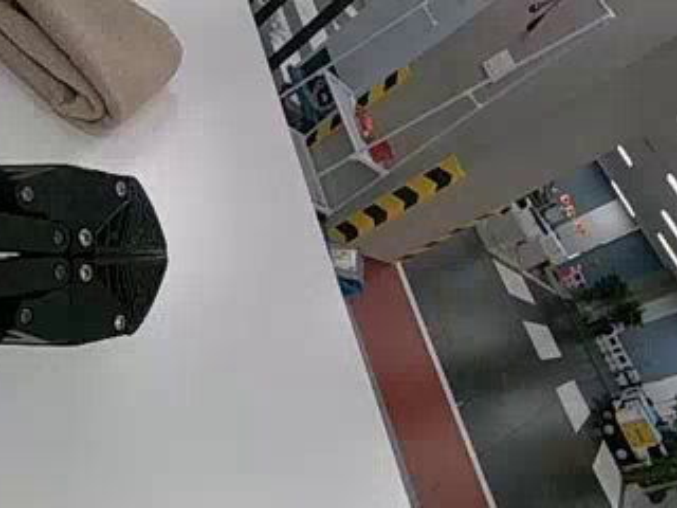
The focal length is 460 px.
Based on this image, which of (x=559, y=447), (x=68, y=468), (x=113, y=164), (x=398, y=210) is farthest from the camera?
(x=559, y=447)

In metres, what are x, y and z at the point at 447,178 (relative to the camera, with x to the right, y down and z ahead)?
(0.533, -0.371, 2.288)

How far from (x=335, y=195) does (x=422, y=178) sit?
0.502 meters

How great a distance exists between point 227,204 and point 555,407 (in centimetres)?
608.3

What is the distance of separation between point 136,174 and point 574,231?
524.98 inches

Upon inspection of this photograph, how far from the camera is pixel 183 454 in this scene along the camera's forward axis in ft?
1.069

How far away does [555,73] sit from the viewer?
204.4 cm

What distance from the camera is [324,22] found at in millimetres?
2209

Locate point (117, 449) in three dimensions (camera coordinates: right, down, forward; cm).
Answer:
(-14.3, 12.7, 29.0)

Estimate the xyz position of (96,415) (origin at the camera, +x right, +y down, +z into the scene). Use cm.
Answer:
(-15.7, 10.5, 28.9)

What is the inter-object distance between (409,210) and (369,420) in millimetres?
2025

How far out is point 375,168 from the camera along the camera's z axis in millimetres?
2271

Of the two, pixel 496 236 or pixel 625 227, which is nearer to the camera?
pixel 496 236

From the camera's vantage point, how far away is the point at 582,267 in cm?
1264.3

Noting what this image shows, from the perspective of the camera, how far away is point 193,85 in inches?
22.64

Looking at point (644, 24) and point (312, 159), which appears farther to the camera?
point (312, 159)

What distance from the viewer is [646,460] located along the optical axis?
7.190 meters

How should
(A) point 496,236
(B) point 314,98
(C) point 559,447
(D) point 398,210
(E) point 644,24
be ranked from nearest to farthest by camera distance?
1. (E) point 644,24
2. (D) point 398,210
3. (B) point 314,98
4. (C) point 559,447
5. (A) point 496,236

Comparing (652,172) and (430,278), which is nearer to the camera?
(430,278)

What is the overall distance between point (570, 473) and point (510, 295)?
8.308 ft

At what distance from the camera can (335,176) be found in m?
2.583

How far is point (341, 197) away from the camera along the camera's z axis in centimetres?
254.3

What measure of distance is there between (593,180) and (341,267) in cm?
1164.9
